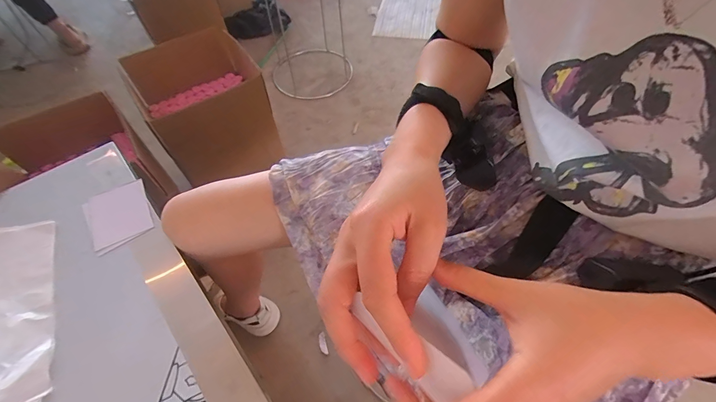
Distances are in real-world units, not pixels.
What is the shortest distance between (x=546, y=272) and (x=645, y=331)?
12.6cm

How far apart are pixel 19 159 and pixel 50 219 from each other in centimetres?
58.1

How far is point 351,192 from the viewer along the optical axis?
0.394m

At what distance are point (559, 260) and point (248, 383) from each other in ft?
1.157

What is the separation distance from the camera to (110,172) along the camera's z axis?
22.03 inches

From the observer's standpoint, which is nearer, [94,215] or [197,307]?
[197,307]

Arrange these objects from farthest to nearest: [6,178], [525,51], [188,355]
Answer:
1. [6,178]
2. [188,355]
3. [525,51]

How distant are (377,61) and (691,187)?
1.605 m

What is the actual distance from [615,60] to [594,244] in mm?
165

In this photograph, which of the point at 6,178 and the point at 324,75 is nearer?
the point at 6,178

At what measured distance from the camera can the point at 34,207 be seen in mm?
507

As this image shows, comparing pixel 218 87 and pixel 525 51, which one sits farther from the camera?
pixel 218 87

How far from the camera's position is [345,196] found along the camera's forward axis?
39.4cm

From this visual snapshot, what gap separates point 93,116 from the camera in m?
0.888

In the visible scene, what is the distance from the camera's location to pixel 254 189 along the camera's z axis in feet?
1.449

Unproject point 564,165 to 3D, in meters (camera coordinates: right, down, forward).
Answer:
(0.156, -0.027, 0.247)

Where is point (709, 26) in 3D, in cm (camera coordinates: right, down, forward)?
(16.0, -7.9, 14.8)

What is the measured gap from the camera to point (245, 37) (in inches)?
65.85

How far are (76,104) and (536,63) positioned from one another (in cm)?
105.7

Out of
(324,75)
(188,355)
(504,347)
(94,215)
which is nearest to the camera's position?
(504,347)

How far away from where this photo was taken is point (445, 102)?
289mm

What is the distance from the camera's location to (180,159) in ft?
3.119

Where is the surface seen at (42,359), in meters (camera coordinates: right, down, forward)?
(-0.368, 0.185, 0.380)
